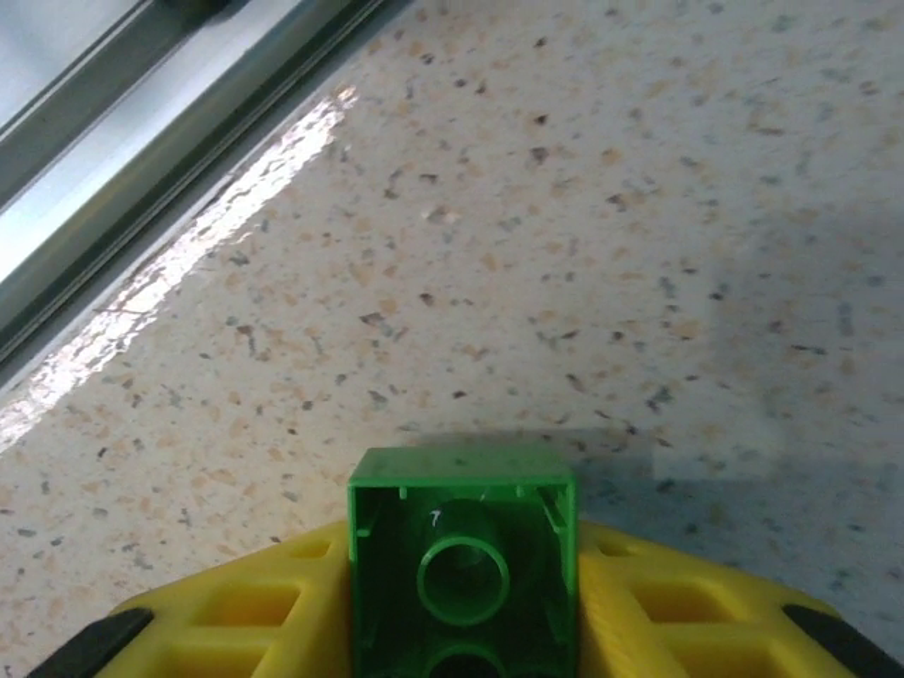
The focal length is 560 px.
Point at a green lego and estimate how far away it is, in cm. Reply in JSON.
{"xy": [466, 530], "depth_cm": 7.7}
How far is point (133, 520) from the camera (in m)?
0.101
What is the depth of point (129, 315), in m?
0.099
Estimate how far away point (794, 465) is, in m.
0.113
